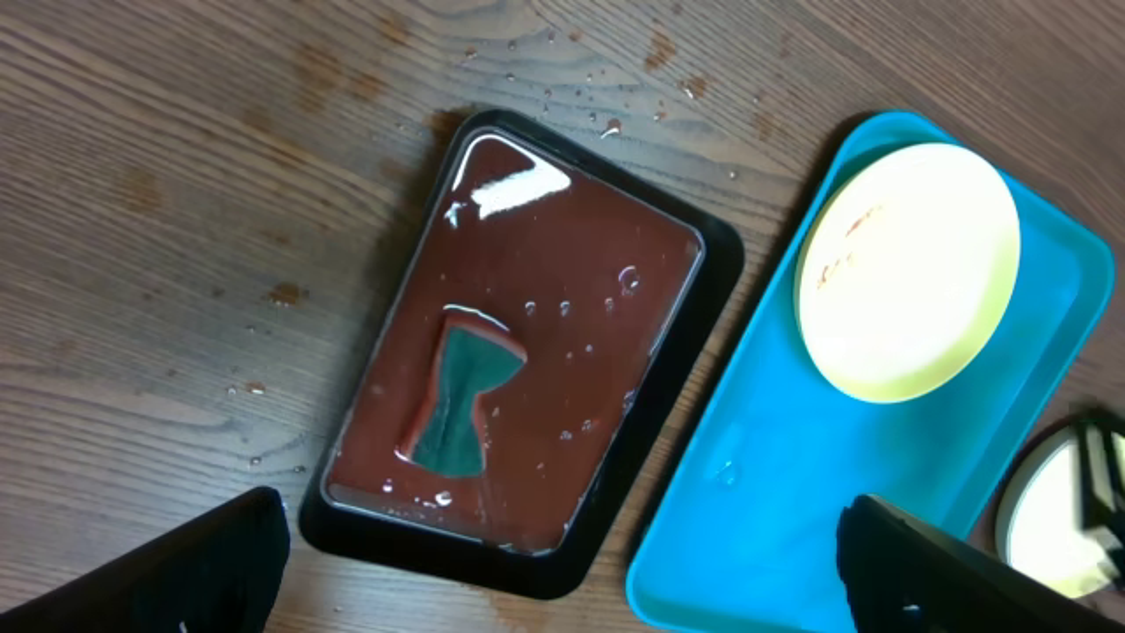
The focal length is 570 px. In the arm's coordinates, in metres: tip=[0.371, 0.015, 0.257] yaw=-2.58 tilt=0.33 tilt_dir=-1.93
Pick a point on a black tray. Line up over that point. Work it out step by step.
Black tray: pixel (704, 317)
Spot straight below the gripper: (446, 266)
Error right in the image ≈ 0.164 m
Error up in the image ≈ -0.037 m
Image right, in the arm's axes = (cos(yaw), sin(yaw)) = (cos(-2.58), sin(-2.58)) = (-0.846, -0.533)
Image up, in the arm's axes = (-sin(yaw), cos(yaw)) = (0.533, -0.846)
Move = error right · image right + error up · image up = 0.164 · (-0.846, -0.533) + (-0.037) · (0.533, -0.846) = (-0.158, -0.056) m
New position = tip + move = (0.371, 0.015) + (-0.158, -0.056) = (0.213, -0.041) m
Distance to move = √((-0.158)² + (-0.056)²) = 0.168 m
Lined up before the move (within 0.02 m)? 0.168 ≥ 0.02, so no
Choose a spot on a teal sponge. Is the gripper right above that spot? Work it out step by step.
Teal sponge: pixel (461, 405)
Spot straight below the gripper: (446, 266)
Error right in the image ≈ 0.005 m
Error up in the image ≈ -0.089 m
Image right, in the arm's axes = (cos(yaw), sin(yaw)) = (cos(-2.58), sin(-2.58)) = (-0.846, -0.533)
Image up, in the arm's axes = (-sin(yaw), cos(yaw)) = (0.533, -0.846)
Move = error right · image right + error up · image up = 0.005 · (-0.846, -0.533) + (-0.089) · (0.533, -0.846) = (-0.052, 0.073) m
New position = tip + move = (0.371, 0.015) + (-0.052, 0.073) = (0.319, 0.088) m
Distance to move = √((-0.052)² + 0.073²) = 0.090 m
Lined up (within 0.02 m)? 0.090 ≥ 0.02, so no
